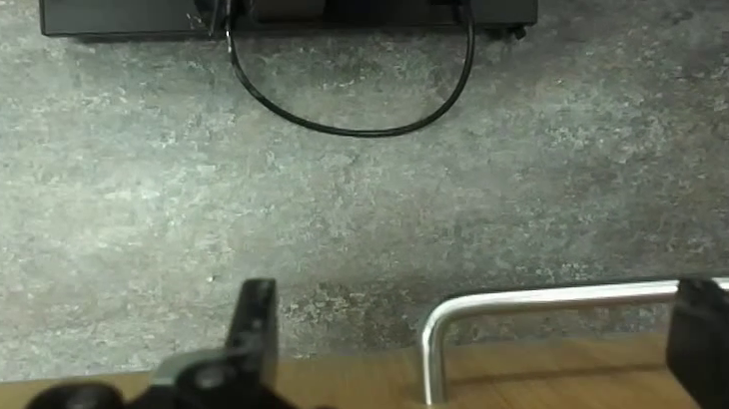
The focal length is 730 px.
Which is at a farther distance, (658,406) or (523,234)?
(523,234)

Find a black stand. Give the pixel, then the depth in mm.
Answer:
(283, 3), 811 mm

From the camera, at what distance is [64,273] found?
0.961 meters

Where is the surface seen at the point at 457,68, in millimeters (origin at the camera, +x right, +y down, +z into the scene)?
(120, -177, 961)

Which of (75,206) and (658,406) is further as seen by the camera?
(75,206)

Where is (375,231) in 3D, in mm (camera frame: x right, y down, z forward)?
(14, 36, 961)

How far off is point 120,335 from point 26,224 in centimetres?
19.5

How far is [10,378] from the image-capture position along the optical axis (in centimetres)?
96.9

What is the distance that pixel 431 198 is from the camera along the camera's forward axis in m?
0.963

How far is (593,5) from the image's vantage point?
974 mm

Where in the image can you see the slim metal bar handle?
(582, 294)

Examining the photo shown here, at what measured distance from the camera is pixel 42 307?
0.964 m

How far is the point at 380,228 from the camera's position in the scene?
96.1 centimetres

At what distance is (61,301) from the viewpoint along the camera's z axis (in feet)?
3.159

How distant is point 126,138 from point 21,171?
0.150 metres

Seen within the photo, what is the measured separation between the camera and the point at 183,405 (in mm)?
109

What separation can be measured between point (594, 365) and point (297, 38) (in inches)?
30.52

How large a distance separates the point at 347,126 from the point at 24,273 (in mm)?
477

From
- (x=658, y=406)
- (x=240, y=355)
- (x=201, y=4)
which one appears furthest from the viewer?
(x=201, y=4)
